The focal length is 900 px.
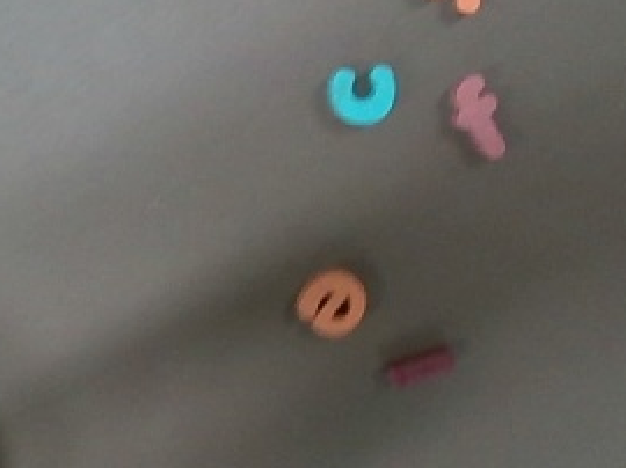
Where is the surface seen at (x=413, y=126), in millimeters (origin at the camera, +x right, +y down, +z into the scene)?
(39, -42, 354)

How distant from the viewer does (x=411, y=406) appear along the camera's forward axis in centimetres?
37.8

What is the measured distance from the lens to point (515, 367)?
382 mm

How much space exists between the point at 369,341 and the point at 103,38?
159 mm

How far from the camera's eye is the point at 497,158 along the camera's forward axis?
361 mm

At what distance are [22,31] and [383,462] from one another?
226mm

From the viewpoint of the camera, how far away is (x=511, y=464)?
1.283 feet

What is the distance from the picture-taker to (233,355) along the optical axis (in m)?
0.36

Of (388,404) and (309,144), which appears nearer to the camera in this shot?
(309,144)

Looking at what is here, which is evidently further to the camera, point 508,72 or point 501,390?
point 501,390

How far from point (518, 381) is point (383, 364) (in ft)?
0.19

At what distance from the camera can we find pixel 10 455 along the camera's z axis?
35.3cm

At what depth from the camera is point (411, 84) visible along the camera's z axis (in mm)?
350

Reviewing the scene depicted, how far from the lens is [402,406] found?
1.237ft

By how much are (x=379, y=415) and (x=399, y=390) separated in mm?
14

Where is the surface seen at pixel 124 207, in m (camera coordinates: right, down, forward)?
(-0.073, -0.010, 0.342)

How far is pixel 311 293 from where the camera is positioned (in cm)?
35.4

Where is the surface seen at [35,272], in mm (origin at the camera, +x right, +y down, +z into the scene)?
(-107, 15, 341)

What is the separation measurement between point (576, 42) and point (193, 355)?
194mm

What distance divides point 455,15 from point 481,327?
12.6 cm

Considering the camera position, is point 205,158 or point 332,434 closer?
point 205,158
